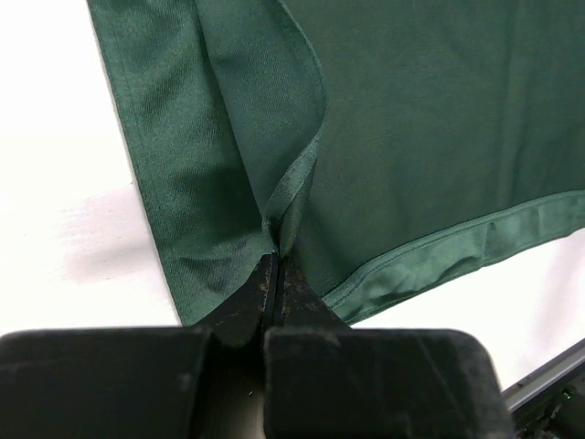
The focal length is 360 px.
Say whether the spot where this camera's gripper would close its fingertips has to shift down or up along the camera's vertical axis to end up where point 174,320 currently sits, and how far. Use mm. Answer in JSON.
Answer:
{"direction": "down", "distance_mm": 33}

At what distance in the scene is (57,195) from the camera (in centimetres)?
14.3

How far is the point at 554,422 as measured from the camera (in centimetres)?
44.4

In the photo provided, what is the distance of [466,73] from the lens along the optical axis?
0.23 metres

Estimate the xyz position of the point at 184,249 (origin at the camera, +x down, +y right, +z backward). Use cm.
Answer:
(1.2, -5.3, -17.2)

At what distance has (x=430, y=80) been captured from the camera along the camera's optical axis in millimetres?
213

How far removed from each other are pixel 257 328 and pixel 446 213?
0.21 meters

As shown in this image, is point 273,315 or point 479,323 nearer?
point 273,315

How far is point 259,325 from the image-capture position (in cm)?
7.9

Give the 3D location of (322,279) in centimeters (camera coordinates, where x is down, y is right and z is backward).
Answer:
(3.4, 1.7, -22.1)

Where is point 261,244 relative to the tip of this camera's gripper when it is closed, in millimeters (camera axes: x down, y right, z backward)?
(-6, -11, -38)

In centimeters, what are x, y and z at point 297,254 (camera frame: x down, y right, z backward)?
(1.7, 0.1, -20.6)

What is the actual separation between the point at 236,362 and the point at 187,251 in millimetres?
135

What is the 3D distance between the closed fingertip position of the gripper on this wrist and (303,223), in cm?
5.8

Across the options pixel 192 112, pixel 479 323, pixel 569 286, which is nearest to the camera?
pixel 192 112

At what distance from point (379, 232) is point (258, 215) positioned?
0.09m

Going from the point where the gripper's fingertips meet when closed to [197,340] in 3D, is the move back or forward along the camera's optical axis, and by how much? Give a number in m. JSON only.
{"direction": "back", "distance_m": 0.113}

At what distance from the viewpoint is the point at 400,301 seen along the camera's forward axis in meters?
0.26

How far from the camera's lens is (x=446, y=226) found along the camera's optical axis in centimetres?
25.9

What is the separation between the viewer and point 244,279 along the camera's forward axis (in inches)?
7.44

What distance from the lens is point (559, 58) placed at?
25.9 centimetres

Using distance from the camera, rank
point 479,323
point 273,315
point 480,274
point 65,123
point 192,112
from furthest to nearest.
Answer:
point 479,323 > point 480,274 > point 192,112 > point 65,123 > point 273,315

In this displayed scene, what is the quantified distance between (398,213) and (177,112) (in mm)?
148

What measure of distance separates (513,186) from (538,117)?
0.176ft

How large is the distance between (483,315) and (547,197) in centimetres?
11.7

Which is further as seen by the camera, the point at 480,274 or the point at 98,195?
the point at 480,274

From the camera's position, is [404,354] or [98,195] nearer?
[404,354]
